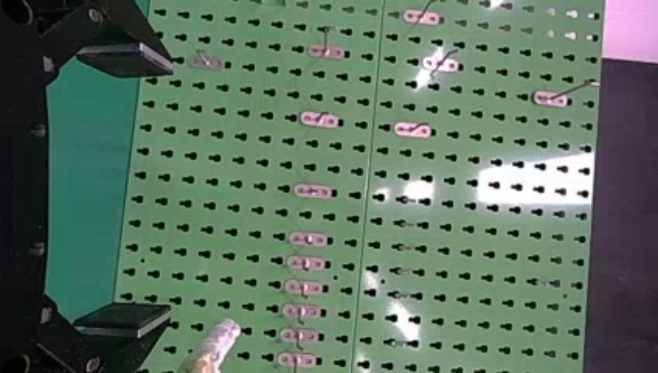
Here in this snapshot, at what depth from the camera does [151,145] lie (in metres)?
0.696

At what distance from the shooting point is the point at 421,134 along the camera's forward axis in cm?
71.8

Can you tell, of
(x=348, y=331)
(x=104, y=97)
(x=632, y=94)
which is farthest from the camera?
(x=632, y=94)

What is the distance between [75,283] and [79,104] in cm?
30.2

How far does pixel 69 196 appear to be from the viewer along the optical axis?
1.755ft

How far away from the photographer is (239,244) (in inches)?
27.42

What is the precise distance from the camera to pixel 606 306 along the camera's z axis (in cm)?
134.6

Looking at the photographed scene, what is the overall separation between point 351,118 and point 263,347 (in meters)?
0.512

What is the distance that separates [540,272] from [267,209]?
0.604m

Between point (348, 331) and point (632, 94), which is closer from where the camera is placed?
point (348, 331)

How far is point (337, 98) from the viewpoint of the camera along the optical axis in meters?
0.724

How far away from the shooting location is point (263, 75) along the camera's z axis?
71.2 centimetres

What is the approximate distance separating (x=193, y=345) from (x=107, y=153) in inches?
16.40

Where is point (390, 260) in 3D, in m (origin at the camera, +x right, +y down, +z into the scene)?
(0.131, 0.151, 0.708)

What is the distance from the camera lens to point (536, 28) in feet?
2.430

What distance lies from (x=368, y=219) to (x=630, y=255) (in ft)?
4.410

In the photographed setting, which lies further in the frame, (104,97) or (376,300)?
(376,300)

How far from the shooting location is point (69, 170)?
529 mm

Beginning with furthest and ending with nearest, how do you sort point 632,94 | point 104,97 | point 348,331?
point 632,94
point 348,331
point 104,97

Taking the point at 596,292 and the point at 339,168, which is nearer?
the point at 339,168

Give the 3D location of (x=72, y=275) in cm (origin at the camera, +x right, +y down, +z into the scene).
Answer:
(-43.2, 14.7, 56.0)

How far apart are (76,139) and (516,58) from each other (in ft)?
2.860

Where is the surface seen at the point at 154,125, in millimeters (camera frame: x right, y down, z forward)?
(-364, -133, 698)
